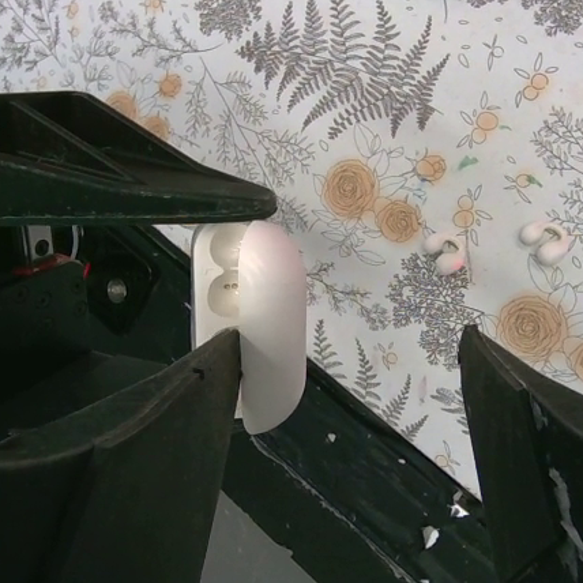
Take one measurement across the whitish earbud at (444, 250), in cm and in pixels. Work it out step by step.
Real size: about 2.7 cm
Opposite edges: (435, 234), (457, 272)
Size in pixels = sqrt((457 - 435)^2 + (272 - 234)^2) = 44 px
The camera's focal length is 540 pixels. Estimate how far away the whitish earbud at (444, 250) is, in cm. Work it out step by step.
Depth = focal length * real size / size in pixels = 540 * 2.7 / 44 = 33.1 cm
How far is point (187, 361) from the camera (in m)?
0.12
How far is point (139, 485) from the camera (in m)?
0.08
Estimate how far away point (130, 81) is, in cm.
43.0
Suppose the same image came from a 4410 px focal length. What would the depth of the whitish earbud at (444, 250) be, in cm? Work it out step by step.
Depth = focal length * real size / size in pixels = 4410 * 2.7 / 44 = 270.6 cm
